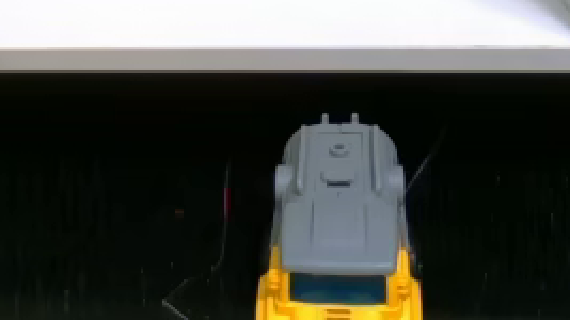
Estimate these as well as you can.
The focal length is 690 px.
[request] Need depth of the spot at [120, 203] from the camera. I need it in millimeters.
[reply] 365
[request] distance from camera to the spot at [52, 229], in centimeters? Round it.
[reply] 35
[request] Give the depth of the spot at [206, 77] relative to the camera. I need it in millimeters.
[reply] 467
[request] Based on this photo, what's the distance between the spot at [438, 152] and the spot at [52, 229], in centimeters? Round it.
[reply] 21
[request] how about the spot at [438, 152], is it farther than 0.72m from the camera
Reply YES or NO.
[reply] NO
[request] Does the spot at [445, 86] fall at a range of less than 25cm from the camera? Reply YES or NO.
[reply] NO
